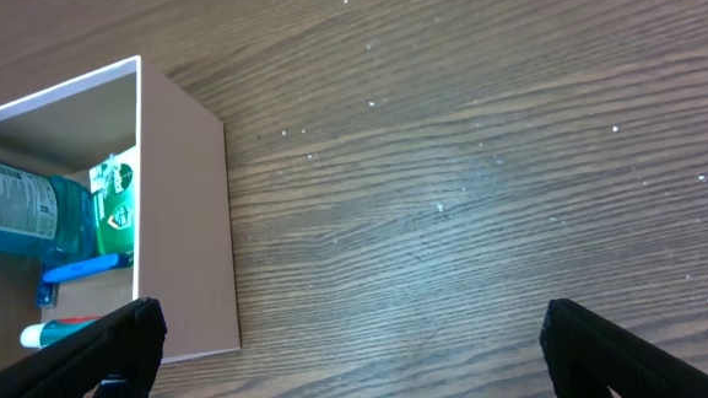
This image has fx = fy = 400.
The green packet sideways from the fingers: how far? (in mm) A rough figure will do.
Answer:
Left 194 mm
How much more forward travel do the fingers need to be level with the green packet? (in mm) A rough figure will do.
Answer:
Roughly 221 mm
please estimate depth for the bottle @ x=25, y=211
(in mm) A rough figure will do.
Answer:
Roughly 288 mm
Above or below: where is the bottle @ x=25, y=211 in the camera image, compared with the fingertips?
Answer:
Above
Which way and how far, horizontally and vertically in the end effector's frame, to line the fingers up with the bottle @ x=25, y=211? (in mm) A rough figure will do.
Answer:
Left 236 mm, then down 72 mm
